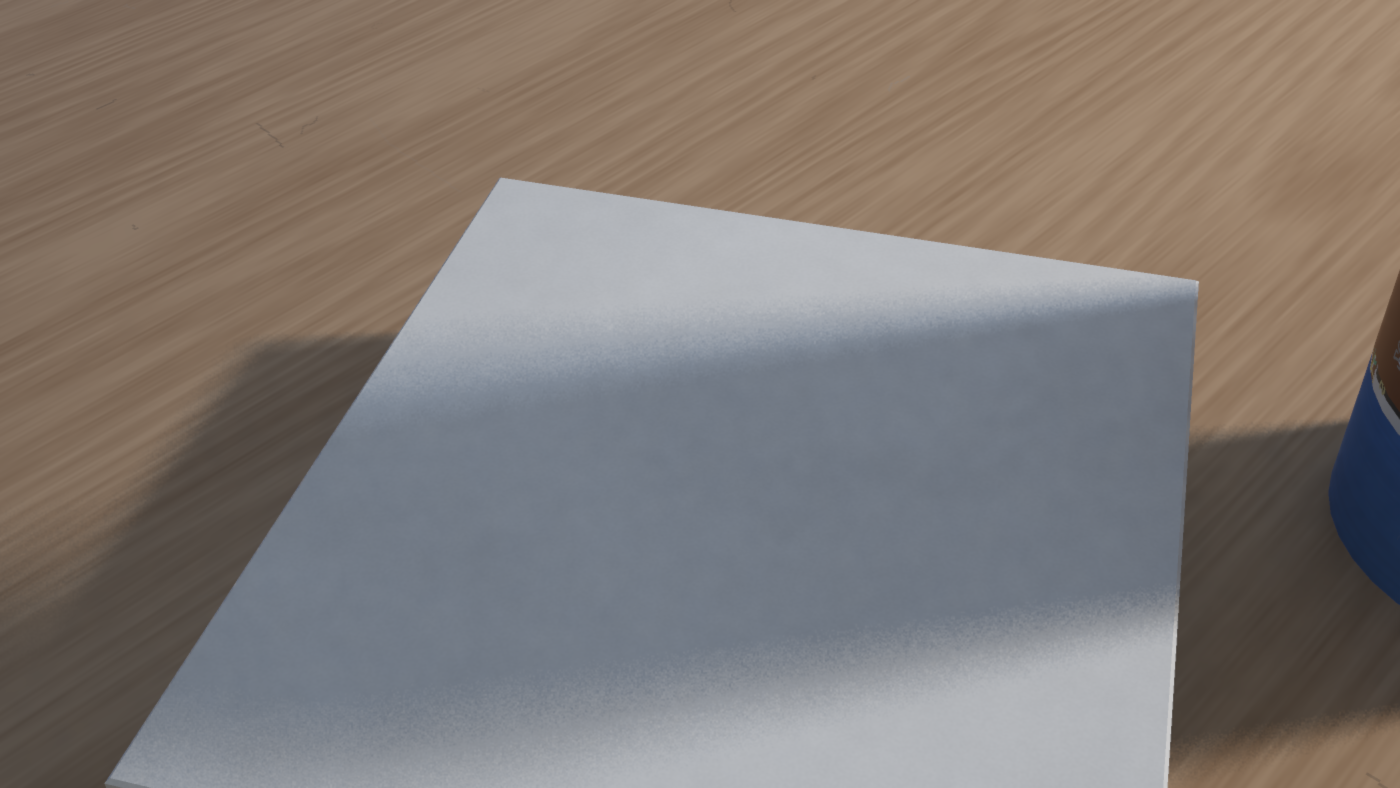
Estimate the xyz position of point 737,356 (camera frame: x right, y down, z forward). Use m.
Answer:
(0.008, -0.008, 0.371)

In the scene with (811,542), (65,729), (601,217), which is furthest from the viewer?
(601,217)

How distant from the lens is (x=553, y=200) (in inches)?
16.48

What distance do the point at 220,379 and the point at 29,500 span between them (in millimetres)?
59

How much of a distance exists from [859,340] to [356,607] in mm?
130

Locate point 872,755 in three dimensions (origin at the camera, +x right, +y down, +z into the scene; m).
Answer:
(0.030, 0.063, 0.287)

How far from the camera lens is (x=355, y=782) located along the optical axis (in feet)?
0.929

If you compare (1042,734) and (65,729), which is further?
(65,729)

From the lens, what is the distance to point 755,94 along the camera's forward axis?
55.5 centimetres

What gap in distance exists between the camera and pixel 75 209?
1.656 feet

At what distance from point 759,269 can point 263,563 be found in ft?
0.457

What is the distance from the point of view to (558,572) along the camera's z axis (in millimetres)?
320

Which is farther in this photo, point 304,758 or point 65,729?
point 65,729

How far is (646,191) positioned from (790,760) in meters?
0.260

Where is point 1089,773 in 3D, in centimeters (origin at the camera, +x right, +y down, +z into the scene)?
(6.7, 6.6, 28.4)

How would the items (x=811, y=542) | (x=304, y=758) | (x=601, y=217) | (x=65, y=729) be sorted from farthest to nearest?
(x=601, y=217), (x=65, y=729), (x=811, y=542), (x=304, y=758)

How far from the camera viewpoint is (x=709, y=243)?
40.4 cm

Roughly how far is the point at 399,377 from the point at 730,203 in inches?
6.64

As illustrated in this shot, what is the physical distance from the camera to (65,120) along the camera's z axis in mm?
544

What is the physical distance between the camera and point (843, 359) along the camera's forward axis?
1.213 ft

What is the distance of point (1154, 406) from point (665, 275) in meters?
0.117

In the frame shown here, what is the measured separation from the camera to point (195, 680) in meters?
0.300
